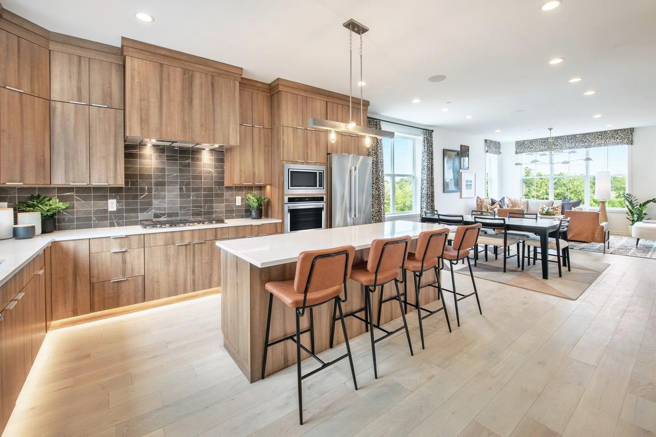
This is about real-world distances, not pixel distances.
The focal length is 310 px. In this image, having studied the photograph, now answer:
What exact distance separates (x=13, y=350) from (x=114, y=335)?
1092 millimetres

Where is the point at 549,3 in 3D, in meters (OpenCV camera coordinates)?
(1.74, -1.69, 2.47)

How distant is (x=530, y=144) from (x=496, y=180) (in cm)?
146

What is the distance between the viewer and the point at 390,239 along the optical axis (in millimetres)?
2195

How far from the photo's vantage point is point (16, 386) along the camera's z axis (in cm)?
179

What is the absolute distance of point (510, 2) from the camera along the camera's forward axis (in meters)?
2.49

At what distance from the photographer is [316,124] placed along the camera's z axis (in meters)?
2.81

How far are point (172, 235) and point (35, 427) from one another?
6.61ft

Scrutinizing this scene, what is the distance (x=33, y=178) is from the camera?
2.88 metres

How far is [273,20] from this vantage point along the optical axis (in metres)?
2.77

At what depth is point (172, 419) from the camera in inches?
70.4

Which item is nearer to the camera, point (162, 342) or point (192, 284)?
point (162, 342)

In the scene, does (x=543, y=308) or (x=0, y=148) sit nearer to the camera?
(x=0, y=148)

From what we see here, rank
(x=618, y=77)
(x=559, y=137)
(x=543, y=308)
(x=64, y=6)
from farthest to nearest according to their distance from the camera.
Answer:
(x=559, y=137) > (x=618, y=77) > (x=543, y=308) > (x=64, y=6)

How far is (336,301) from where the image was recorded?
2.12 metres

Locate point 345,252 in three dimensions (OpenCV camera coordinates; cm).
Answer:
(11, 21, 194)

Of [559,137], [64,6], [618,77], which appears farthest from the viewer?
[559,137]

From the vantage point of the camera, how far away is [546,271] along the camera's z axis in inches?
176

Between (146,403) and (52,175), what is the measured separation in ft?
7.99

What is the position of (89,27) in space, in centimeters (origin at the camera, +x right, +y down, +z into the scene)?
(-216, -174, 286)

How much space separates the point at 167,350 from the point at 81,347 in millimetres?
710

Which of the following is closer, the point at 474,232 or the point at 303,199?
the point at 474,232

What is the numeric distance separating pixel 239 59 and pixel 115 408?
3420 millimetres
